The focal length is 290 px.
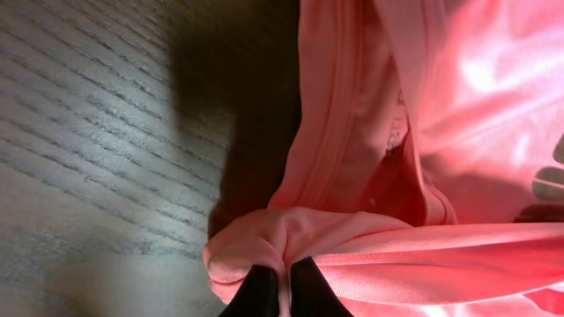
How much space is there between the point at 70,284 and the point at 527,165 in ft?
0.752

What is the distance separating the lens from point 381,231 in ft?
0.385

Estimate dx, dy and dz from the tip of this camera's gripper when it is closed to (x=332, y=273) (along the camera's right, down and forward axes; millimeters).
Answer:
(22, 15, 26)

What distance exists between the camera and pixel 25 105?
9.0 cm

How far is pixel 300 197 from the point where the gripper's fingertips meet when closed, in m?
0.031

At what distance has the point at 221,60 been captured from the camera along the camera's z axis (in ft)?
0.321

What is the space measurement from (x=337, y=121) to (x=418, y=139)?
0.036 meters

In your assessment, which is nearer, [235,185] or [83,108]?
[83,108]

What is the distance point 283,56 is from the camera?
102 millimetres

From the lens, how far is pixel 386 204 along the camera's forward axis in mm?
131

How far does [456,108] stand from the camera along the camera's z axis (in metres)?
0.122

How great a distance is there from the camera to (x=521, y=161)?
0.487ft

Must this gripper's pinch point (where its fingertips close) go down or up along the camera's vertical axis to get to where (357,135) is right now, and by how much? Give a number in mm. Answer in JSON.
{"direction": "up", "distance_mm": 43}

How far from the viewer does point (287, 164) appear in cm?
11.6

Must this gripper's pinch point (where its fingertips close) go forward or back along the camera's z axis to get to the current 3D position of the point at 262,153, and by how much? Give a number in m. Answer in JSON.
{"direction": "forward", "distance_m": 0.021}

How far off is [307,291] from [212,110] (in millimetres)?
70

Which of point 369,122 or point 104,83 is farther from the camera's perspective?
point 369,122

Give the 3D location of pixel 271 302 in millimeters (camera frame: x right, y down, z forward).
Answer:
(-3, 32, 63)

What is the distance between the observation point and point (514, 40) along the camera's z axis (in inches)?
4.49

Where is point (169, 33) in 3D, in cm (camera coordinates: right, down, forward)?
(-3.7, -4.0, 9.1)

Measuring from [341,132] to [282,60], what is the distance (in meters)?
0.036

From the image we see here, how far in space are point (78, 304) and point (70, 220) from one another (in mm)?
46

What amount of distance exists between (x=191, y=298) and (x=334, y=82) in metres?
0.123

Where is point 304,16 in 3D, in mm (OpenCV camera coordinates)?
(7, -49, 98)

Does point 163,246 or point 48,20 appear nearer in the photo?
point 48,20
